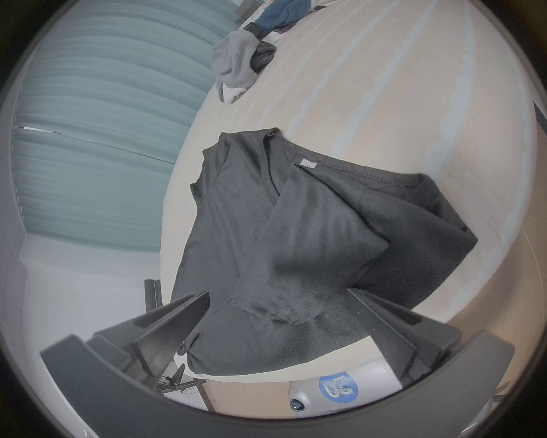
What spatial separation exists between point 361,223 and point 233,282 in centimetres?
17.6

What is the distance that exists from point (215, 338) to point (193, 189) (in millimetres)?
345

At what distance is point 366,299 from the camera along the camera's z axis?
0.222 ft

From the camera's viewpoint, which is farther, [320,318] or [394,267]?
[320,318]

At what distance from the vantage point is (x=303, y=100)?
0.522ft

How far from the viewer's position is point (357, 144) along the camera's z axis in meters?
0.108

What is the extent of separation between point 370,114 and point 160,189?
1.960 metres

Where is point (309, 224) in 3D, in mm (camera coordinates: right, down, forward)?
(31, 5, 122)

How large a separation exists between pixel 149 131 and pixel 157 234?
149.6 cm

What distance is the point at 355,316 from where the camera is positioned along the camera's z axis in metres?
0.075

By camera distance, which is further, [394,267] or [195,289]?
[195,289]

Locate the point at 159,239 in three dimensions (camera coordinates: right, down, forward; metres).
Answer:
(-1.773, 0.312, 1.961)

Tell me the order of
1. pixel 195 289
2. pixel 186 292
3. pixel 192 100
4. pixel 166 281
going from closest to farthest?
pixel 195 289
pixel 186 292
pixel 166 281
pixel 192 100

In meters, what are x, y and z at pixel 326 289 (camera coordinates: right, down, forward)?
(0.041, 0.054, 0.103)

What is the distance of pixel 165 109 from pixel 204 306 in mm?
1635

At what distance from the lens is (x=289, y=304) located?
0.119 m

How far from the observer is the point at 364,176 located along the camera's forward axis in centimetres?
10.0

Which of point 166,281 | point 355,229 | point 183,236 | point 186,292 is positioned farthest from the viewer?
point 166,281

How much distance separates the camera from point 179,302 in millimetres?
67

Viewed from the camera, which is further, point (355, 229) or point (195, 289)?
point (195, 289)

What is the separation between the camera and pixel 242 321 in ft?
0.556

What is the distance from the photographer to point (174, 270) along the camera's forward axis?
1.630 ft

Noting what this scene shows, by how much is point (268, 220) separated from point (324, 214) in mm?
70
